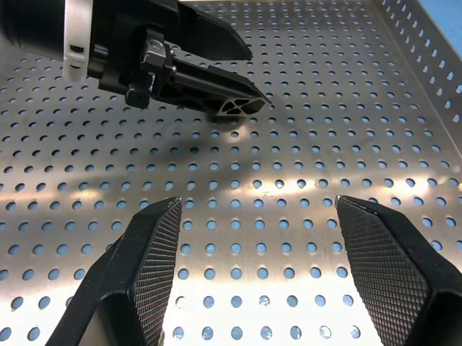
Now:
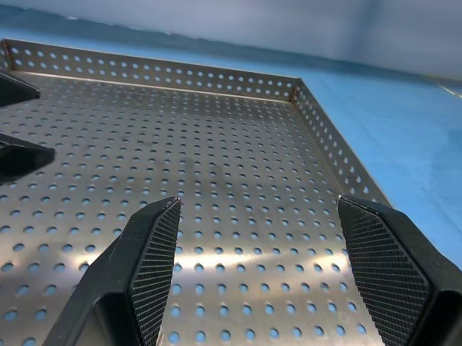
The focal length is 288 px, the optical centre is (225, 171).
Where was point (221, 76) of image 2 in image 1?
out of view
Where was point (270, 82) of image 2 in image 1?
out of view
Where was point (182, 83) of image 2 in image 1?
out of view
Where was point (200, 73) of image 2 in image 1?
out of view
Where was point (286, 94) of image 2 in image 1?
out of view
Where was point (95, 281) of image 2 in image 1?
on the gripper
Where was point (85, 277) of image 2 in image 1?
on the gripper
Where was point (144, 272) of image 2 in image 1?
on the gripper
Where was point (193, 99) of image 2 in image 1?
[242, 10]
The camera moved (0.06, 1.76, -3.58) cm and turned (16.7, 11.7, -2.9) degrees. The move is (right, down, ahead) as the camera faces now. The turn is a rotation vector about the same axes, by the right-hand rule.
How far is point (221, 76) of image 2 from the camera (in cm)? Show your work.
In image 1: out of view, so can't triangulate
Depth: about 44.0 cm
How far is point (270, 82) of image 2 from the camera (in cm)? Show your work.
In image 1: out of view, so can't triangulate
Depth: about 45.2 cm
